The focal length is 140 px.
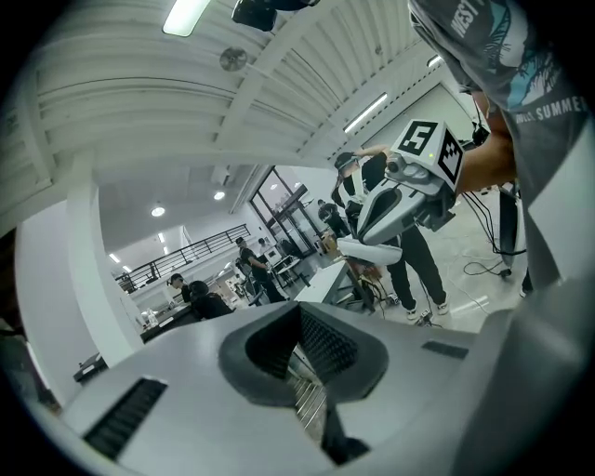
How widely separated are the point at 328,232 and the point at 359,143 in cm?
306.8

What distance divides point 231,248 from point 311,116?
636.0 centimetres

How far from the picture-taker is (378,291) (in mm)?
1605

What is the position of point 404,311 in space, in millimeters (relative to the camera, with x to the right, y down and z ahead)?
(1129, 813, 1151)

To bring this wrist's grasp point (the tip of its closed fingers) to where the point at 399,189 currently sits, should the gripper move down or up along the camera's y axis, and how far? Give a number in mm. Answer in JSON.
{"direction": "up", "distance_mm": 118}

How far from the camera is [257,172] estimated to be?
5544mm

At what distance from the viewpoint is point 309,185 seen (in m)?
4.939

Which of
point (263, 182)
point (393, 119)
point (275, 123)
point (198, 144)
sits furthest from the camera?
point (263, 182)

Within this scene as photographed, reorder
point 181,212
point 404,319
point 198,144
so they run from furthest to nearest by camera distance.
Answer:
1. point 181,212
2. point 198,144
3. point 404,319

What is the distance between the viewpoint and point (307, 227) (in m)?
5.979

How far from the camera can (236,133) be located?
153.1cm

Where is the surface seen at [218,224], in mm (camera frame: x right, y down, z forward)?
(-3959, -517, 6557)

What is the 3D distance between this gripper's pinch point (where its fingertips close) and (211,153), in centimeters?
188.9

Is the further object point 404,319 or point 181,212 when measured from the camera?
point 181,212

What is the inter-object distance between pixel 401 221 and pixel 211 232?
7.327m

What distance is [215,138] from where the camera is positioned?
141.1 centimetres

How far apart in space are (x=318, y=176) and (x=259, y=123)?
3.323m

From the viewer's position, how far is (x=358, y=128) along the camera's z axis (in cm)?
339.1

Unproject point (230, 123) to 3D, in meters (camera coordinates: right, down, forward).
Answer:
(-0.772, -1.286, 1.272)

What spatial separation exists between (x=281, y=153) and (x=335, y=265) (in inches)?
85.14

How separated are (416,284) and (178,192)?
6814 millimetres

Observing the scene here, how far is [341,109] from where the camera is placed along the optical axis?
214.0cm

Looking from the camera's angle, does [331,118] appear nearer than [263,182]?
Yes

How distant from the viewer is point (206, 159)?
1.378 m

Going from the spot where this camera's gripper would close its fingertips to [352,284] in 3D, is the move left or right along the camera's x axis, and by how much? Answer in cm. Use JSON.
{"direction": "right", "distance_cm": 65.7}

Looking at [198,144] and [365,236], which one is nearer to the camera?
[365,236]

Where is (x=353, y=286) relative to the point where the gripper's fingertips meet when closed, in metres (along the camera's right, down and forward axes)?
(0.667, 0.571, 1.444)
